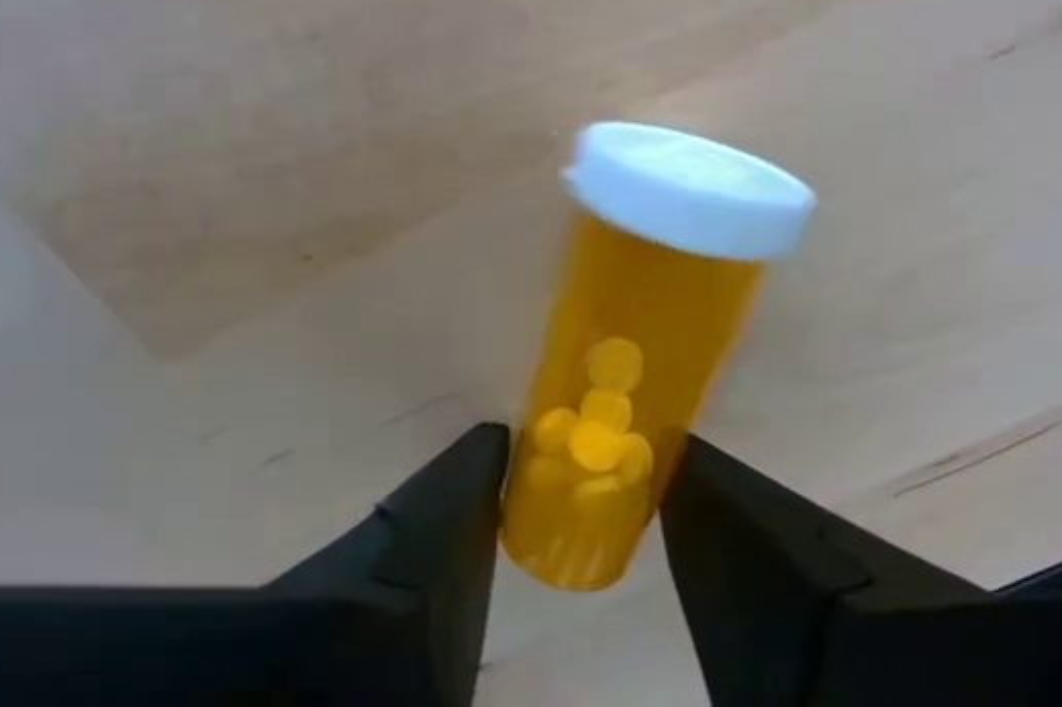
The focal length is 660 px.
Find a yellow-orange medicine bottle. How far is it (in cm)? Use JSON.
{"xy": [691, 213], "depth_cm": 8.0}
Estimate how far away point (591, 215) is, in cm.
8.8
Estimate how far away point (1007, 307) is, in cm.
11.1
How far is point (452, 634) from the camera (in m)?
0.066
